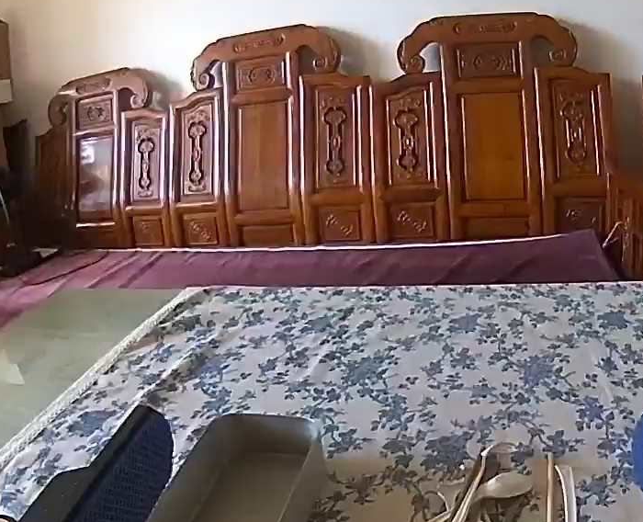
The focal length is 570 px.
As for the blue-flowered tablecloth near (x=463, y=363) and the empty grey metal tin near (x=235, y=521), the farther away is the blue-flowered tablecloth.
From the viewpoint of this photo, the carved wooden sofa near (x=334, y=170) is 1.69m away.
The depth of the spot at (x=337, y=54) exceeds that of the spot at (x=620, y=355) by 0.98m.
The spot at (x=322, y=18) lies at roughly 1.66m from the camera.
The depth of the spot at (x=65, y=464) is 0.61m.
